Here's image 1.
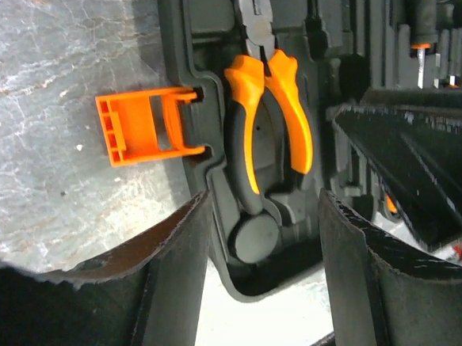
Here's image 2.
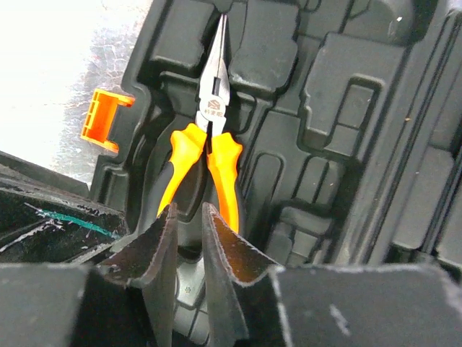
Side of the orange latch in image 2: left.
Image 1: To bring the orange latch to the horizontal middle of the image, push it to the right.
